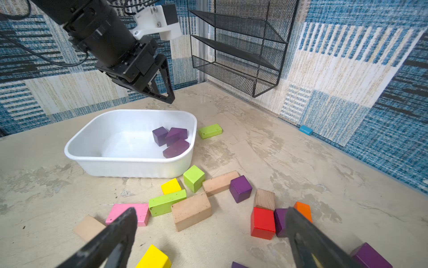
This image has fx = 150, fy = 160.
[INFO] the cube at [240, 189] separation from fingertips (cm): 18.3
